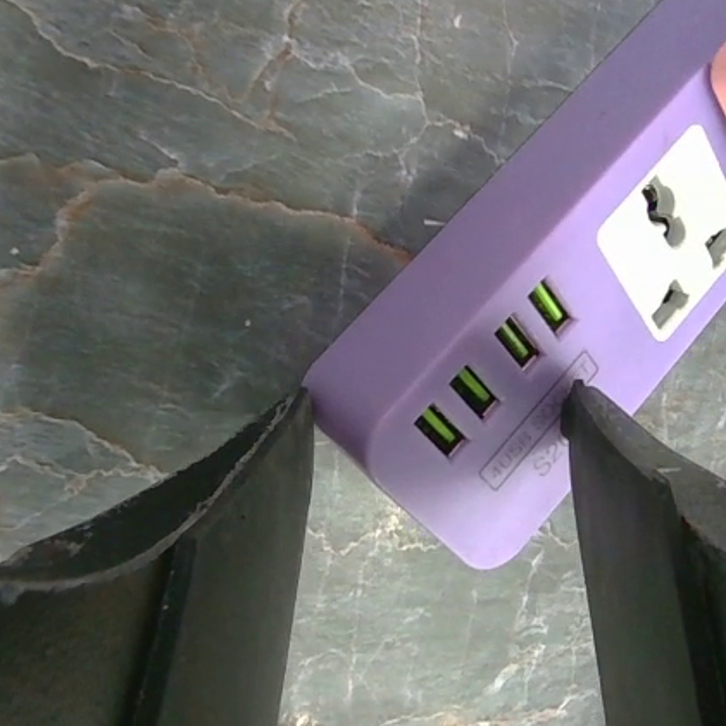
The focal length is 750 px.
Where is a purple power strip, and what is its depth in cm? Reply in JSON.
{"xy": [483, 488], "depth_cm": 14.3}
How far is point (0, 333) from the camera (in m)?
0.121
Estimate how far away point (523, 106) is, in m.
0.163
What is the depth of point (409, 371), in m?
0.132
